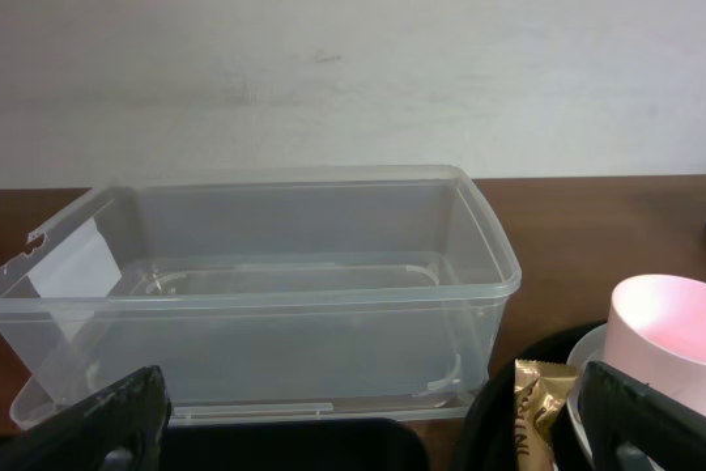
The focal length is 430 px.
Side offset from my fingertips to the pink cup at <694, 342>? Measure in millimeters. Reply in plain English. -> Centering the tool tip on the pink cup at <694, 342> calls for a sideways translation of 192 mm to the right.
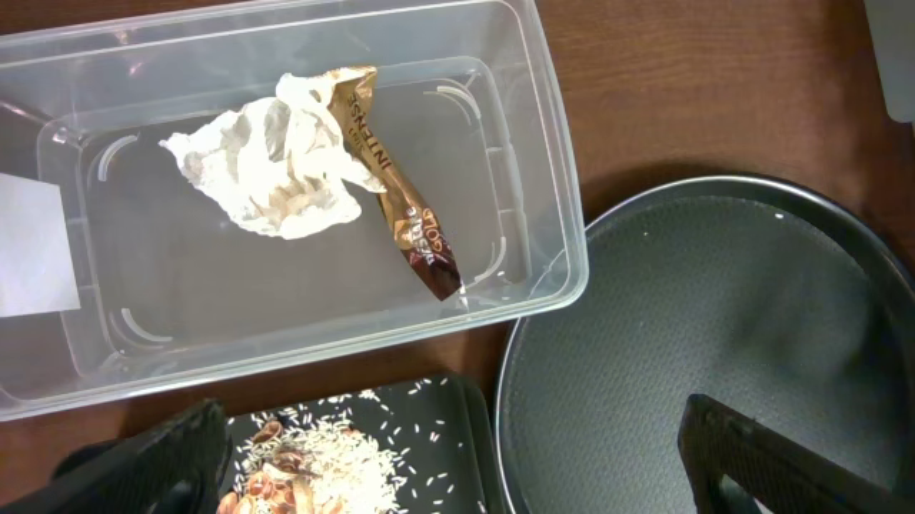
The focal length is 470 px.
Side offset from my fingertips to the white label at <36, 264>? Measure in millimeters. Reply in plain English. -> Centering the tool tip on the white label at <36, 264> calls for a sideways translation of 249 mm to the left.
